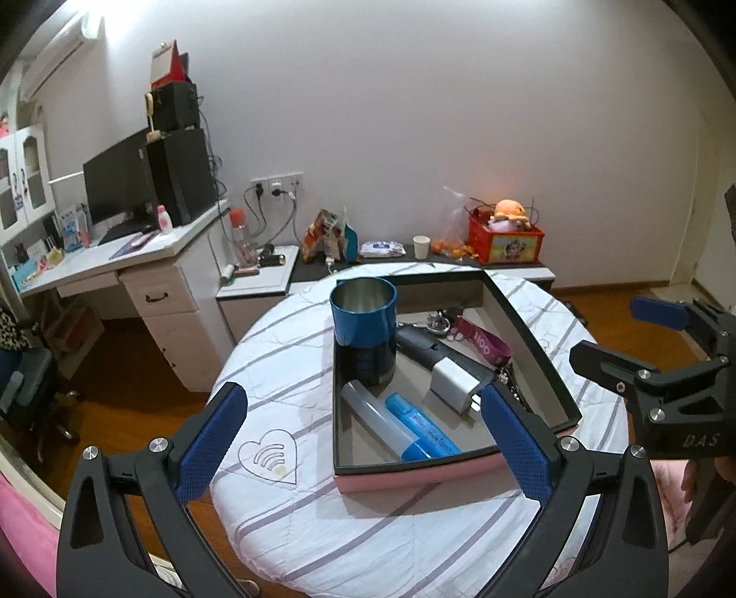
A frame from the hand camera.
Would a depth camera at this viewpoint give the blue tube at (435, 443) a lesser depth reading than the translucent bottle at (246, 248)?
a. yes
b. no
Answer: a. yes
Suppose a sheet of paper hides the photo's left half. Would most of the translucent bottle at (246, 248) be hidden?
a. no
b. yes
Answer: b. yes
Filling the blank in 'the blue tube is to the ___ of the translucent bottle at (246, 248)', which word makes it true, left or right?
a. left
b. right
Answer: b. right
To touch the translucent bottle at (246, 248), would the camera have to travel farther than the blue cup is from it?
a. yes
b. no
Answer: a. yes
